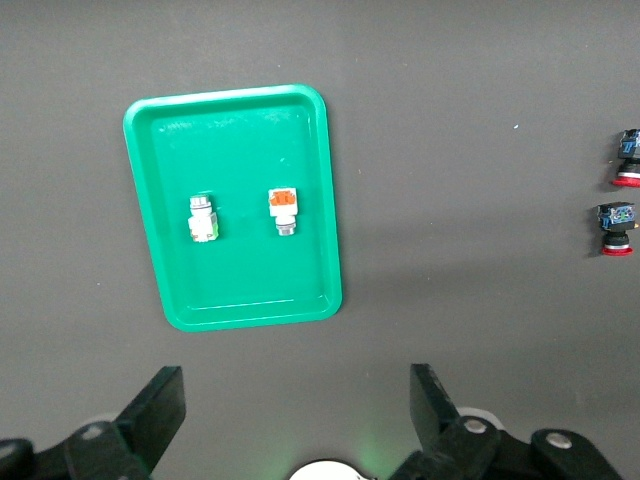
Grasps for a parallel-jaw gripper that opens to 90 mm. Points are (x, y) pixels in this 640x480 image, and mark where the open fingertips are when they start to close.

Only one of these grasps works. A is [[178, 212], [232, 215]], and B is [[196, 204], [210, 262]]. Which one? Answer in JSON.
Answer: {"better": "A", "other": "finger_hits_object"}

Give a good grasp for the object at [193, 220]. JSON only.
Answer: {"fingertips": [[187, 216], [224, 214]]}

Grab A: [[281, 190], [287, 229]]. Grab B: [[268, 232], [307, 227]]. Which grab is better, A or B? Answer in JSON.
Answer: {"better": "B", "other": "too_narrow"}

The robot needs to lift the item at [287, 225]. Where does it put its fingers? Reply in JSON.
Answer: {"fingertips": [[264, 210], [304, 209]]}

